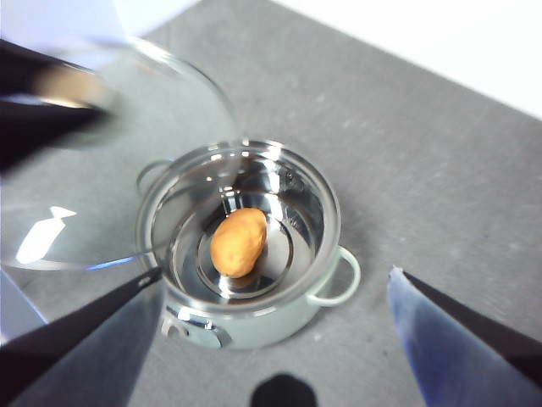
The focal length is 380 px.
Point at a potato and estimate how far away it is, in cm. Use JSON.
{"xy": [238, 242], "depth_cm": 46.0}
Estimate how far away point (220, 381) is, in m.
0.472
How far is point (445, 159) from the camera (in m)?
0.650
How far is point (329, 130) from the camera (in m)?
0.697
